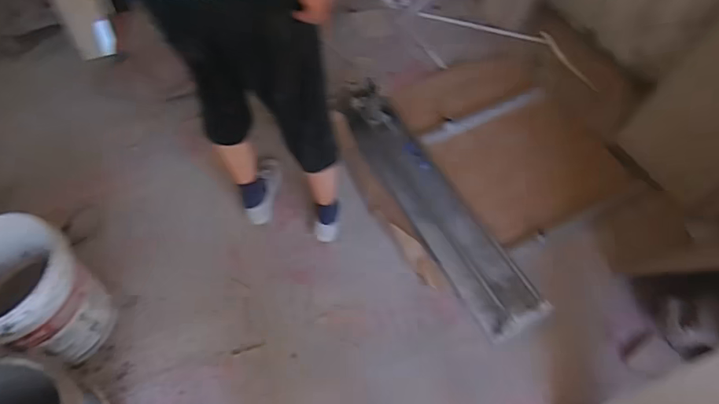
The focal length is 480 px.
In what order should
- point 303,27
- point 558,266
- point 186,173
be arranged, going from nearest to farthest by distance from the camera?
point 303,27 < point 558,266 < point 186,173

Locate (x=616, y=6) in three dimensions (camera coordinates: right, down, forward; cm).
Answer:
(86.9, -66.1, 162.5)

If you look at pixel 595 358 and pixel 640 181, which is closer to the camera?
pixel 595 358

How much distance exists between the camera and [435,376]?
1.254 m

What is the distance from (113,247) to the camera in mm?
1517

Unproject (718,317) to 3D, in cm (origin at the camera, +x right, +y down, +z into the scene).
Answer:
(82.1, 26.3, 109.8)

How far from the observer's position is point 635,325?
1.298 meters

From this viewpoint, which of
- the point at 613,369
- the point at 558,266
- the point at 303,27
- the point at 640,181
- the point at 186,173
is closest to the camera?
the point at 303,27

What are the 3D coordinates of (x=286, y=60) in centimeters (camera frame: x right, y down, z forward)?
(-15.0, -29.1, 99.1)

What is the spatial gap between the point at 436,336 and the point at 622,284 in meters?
0.532

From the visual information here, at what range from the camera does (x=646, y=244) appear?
4.795 ft

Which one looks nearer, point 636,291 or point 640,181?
point 636,291

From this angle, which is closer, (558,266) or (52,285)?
(52,285)

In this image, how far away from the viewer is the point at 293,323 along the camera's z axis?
1.335 metres

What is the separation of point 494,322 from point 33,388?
3.552ft

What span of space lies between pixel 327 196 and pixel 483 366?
638 mm

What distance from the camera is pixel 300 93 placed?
3.529 ft

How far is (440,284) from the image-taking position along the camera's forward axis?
1347mm

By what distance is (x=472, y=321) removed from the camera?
1283mm

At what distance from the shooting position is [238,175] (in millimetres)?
1402

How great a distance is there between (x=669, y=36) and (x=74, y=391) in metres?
1.787

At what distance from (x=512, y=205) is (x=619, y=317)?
1.372ft

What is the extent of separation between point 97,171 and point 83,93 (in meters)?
0.367
